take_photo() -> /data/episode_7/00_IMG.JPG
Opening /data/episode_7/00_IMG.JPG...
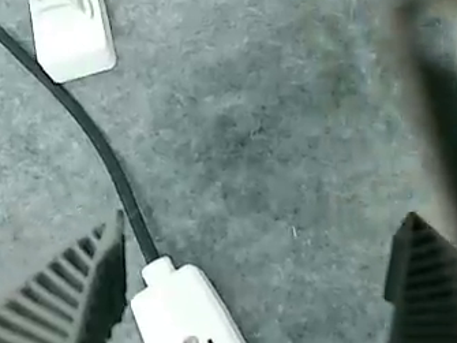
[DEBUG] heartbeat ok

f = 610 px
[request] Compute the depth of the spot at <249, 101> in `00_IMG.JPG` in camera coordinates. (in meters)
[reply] about 0.231 m
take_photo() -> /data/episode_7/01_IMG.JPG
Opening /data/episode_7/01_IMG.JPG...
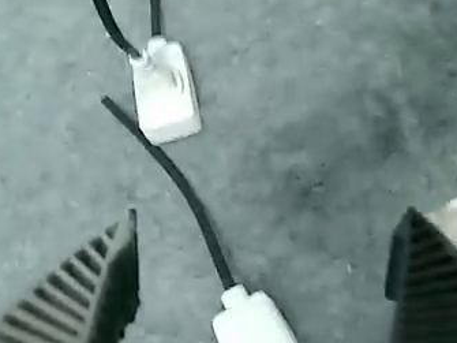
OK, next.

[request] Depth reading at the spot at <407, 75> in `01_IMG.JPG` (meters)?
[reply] about 0.306 m
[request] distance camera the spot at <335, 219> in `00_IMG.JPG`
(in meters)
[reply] about 0.219 m
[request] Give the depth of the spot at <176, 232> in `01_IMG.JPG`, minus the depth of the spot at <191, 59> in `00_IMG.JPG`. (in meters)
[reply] 0.071 m
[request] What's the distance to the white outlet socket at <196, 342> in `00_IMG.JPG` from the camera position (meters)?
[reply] about 0.205 m
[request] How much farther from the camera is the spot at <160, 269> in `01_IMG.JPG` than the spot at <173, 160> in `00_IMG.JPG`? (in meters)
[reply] 0.071 m
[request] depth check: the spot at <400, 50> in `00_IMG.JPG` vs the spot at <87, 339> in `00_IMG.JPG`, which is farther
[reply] the spot at <400, 50> in `00_IMG.JPG`
